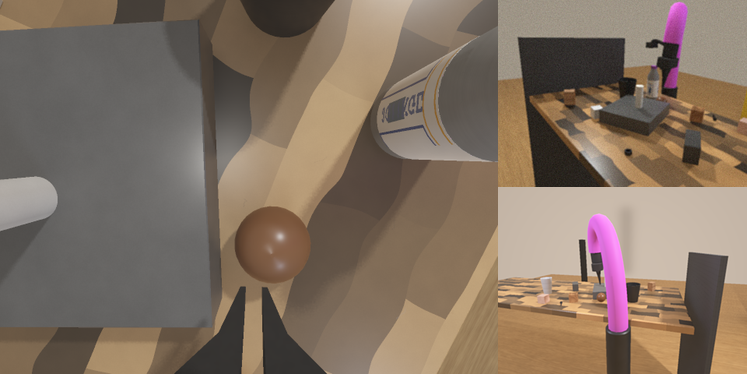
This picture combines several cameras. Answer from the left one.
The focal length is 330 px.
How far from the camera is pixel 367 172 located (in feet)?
0.791

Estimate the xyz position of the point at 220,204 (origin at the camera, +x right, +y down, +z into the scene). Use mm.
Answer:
(-21, 13, 250)

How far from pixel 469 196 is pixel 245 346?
201 millimetres

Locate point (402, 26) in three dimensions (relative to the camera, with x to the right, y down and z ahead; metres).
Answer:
(0.107, -0.112, 0.230)

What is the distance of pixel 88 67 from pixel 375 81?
19.0 cm

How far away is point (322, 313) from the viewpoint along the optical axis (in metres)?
0.253

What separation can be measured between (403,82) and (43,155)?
0.735 ft

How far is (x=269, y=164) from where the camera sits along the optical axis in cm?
24.5

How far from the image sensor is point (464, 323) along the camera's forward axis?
108.3cm

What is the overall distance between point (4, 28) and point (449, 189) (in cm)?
34.8

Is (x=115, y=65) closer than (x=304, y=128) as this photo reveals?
Yes

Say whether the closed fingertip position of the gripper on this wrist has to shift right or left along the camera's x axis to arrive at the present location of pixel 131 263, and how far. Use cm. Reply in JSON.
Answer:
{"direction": "left", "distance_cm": 7.7}

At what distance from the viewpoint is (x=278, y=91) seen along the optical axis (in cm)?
23.9

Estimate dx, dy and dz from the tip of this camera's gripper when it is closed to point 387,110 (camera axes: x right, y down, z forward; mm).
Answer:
(83, -95, 51)

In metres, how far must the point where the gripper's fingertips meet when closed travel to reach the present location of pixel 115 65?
0.153

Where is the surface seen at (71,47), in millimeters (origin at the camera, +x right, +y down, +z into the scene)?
(-107, -83, 199)

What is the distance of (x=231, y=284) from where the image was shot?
256 mm

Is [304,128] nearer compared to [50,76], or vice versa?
[50,76]

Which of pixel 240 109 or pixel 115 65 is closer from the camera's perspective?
pixel 115 65

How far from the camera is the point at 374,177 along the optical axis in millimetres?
241

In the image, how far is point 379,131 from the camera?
222mm

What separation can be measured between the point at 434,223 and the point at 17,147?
28.7 cm

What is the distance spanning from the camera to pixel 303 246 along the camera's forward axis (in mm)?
207

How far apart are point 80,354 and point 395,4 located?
356mm
